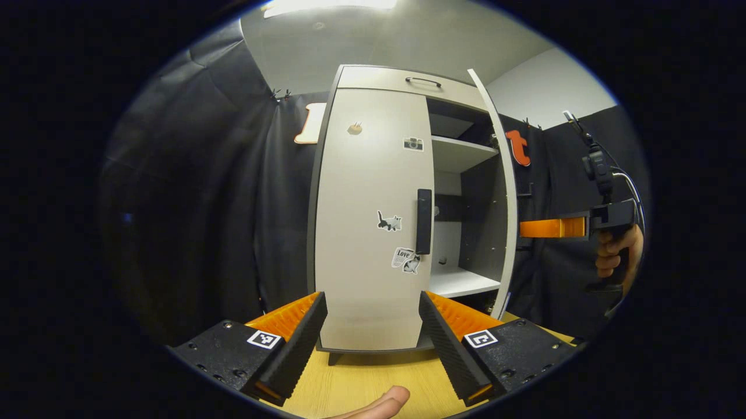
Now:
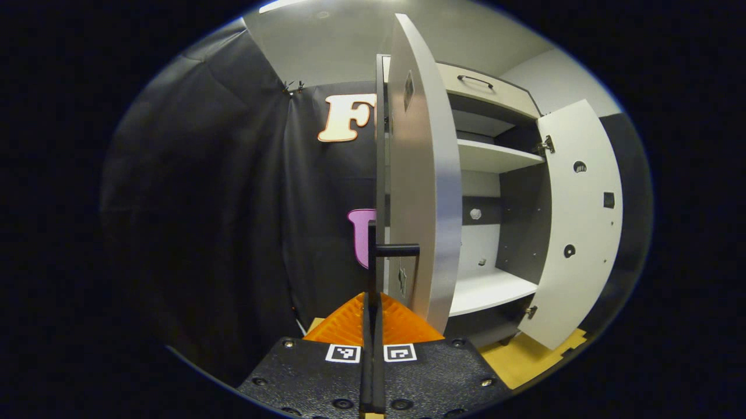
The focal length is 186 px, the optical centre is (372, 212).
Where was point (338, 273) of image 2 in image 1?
[302, 265]
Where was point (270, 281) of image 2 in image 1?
[237, 265]
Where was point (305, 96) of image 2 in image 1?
[289, 103]
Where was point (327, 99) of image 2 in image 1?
[307, 106]
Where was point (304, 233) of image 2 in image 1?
[274, 225]
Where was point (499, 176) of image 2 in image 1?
[460, 175]
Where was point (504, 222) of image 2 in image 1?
[464, 220]
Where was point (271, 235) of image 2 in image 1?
[244, 224]
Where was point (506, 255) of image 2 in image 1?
[468, 254]
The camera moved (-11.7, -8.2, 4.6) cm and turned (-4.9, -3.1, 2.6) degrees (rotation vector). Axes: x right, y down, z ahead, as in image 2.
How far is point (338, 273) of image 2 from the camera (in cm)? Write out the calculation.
Match in image 1: (302, 265)
Lens distortion: too large to triangulate
Depth by eye ≈ 76.6 cm
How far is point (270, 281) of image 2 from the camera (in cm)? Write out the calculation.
Match in image 1: (237, 265)
Lens distortion: too large to triangulate
Depth by eye ≈ 59.6 cm
